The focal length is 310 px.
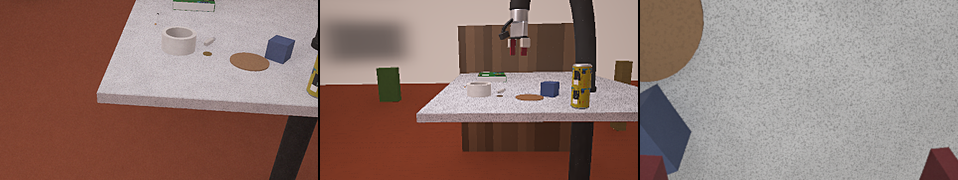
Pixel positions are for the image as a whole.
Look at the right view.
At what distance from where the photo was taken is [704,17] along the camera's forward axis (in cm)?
21.4

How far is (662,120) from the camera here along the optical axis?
0.219 meters

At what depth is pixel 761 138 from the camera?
0.266 meters

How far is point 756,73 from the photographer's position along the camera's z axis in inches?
9.39

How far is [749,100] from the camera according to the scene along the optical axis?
0.815ft

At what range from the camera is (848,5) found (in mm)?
222

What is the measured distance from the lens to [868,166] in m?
0.295
